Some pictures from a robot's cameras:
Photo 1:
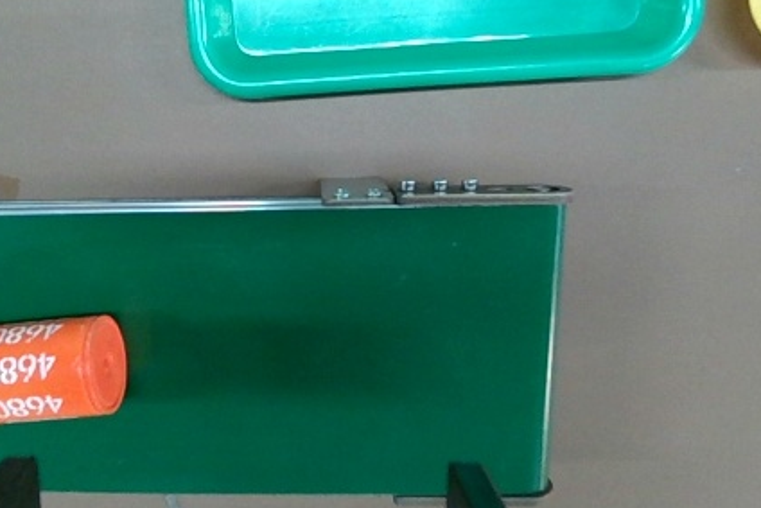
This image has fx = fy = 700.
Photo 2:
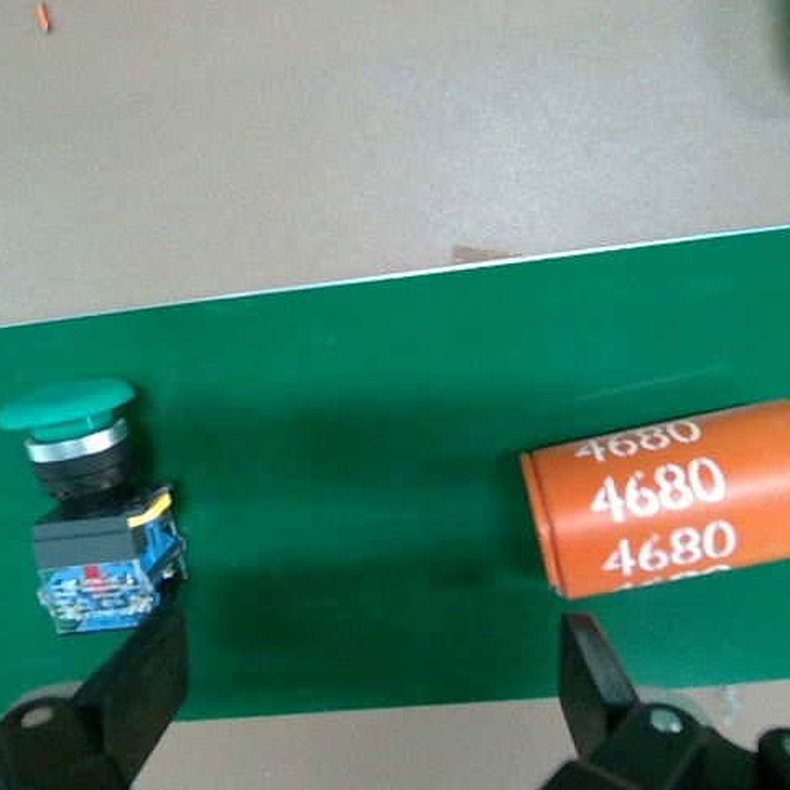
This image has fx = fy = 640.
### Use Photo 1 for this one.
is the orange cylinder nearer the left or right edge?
left

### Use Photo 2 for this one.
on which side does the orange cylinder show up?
right

